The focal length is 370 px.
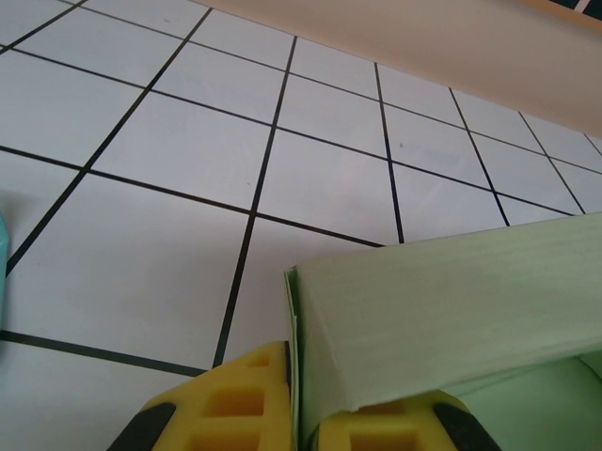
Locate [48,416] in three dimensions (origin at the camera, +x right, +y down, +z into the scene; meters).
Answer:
(-0.090, 0.068, 0.132)

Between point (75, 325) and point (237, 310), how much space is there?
0.227 feet

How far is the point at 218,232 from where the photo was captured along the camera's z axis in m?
0.210

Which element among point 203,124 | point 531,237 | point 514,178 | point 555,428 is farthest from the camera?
point 514,178

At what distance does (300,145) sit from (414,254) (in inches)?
8.48

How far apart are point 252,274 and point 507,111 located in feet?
1.403

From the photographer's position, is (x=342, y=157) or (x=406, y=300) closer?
(x=406, y=300)

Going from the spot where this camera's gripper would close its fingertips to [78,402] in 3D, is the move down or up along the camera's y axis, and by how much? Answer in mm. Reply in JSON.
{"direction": "down", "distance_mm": 31}

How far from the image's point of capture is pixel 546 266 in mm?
84

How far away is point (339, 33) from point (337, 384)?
1.575 feet

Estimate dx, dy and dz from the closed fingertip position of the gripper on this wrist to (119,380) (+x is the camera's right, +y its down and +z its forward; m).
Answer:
(-0.073, 0.027, 0.053)

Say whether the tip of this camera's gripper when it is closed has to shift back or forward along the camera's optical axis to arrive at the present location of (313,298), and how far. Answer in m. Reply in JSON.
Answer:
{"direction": "back", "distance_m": 0.017}

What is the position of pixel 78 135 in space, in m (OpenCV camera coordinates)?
(-0.137, -0.057, 0.229)

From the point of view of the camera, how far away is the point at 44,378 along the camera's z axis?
0.140m

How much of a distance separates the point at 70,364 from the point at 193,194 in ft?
0.362

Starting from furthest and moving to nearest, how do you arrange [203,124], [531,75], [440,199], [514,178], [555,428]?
[531,75], [514,178], [440,199], [203,124], [555,428]

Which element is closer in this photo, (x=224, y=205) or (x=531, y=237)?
(x=531, y=237)

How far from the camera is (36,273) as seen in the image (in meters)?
0.165

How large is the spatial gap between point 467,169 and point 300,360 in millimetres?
311

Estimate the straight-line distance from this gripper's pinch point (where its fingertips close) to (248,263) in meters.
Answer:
0.113

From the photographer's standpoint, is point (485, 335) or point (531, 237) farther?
point (531, 237)

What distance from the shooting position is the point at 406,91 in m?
0.416

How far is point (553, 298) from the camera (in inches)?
2.98

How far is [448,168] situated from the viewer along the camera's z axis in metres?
0.329

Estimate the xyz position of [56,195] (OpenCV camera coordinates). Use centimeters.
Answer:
(-12.9, -1.7, 19.6)

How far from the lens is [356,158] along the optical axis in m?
0.299

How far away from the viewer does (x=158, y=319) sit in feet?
0.549
